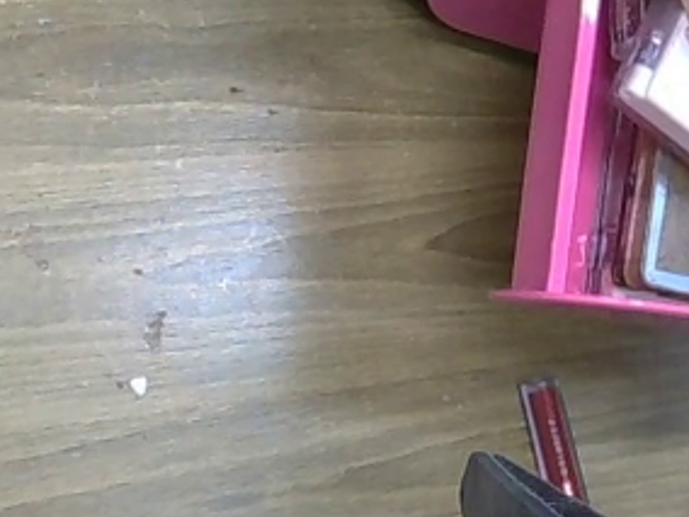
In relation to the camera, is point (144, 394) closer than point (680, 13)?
No

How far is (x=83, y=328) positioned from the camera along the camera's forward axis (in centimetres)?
27.8

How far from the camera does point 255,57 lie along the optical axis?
31.9 cm

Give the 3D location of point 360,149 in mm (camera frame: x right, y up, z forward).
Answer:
(4, 36, 329)

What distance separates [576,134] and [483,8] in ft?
0.310

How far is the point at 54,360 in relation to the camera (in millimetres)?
272

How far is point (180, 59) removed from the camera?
1.007 feet

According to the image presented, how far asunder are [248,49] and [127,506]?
152mm

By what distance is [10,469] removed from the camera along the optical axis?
0.261 meters

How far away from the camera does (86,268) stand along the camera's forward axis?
0.924ft

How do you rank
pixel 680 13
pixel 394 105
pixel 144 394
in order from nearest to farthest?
pixel 680 13 → pixel 144 394 → pixel 394 105

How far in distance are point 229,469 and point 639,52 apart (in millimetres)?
163

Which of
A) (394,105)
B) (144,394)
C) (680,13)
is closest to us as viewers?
(680,13)

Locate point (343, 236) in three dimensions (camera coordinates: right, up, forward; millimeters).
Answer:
(-1, 7, 320)

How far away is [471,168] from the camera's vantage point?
0.347 metres

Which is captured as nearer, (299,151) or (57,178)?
(57,178)

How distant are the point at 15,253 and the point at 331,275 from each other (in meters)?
0.102

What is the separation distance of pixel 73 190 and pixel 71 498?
0.093m

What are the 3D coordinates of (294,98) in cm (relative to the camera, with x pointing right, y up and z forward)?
(-1.7, 5.2, 32.2)

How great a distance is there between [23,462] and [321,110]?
0.493ft

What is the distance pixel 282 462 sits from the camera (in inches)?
11.70

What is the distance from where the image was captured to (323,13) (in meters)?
0.333
